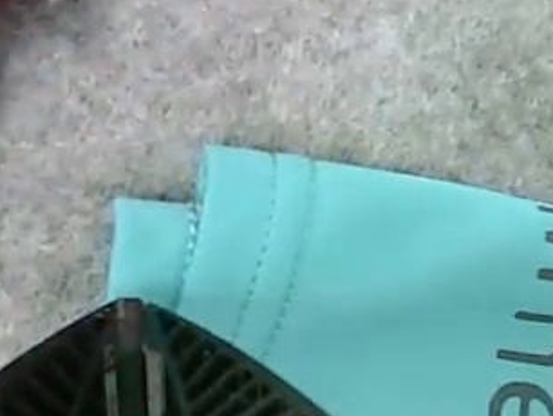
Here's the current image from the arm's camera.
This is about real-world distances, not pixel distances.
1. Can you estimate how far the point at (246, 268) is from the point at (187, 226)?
That's roughly 14 mm.
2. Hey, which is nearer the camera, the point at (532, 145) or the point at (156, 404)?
Looks like the point at (156, 404).
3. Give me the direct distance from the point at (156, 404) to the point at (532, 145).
90 mm
